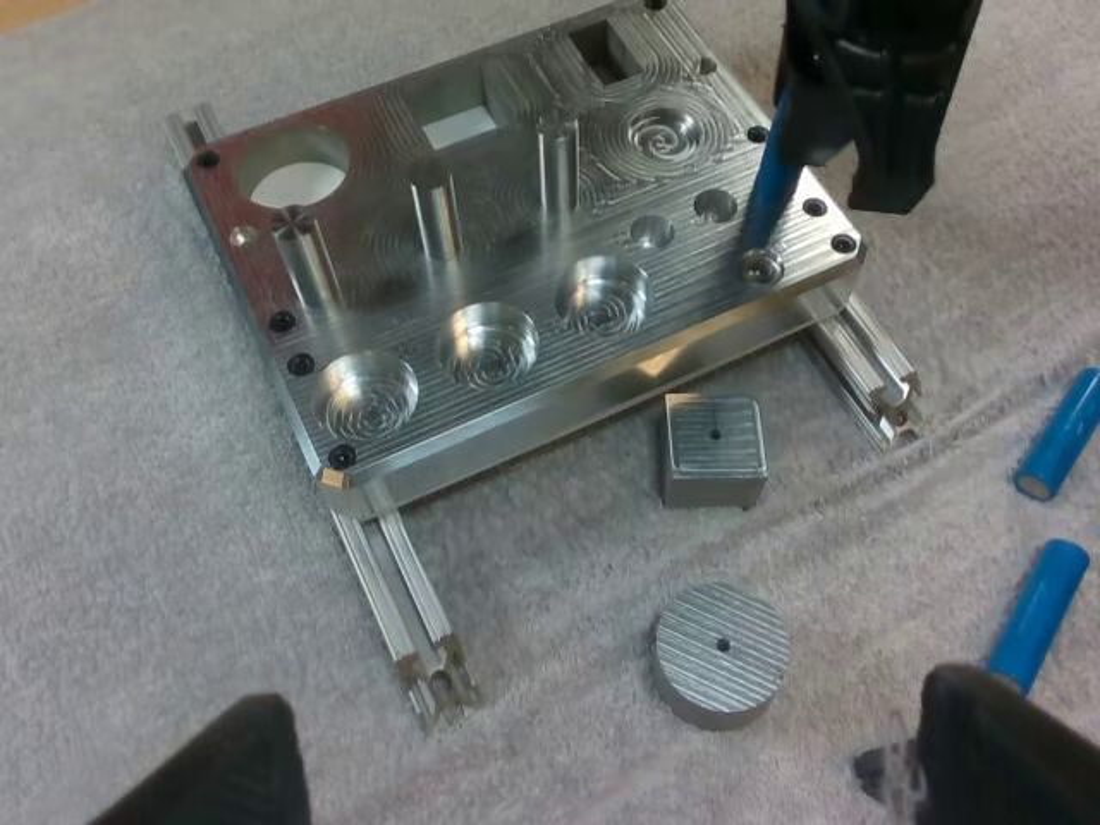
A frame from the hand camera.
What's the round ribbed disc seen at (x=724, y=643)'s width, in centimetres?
5 centimeters
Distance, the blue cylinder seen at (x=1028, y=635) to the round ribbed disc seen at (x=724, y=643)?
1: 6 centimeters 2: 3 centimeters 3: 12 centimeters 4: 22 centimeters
3
